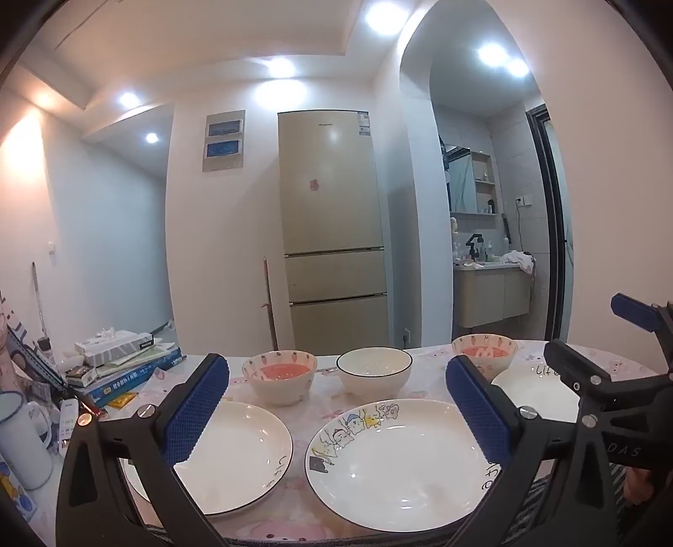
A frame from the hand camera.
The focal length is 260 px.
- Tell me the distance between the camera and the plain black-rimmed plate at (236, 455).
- Approximately 24 cm.
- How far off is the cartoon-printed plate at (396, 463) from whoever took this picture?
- Approximately 21 cm.
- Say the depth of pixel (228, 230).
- Approximately 166 cm.
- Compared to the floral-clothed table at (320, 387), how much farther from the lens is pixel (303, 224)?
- Approximately 85 cm.
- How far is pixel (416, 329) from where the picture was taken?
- Approximately 159 cm.
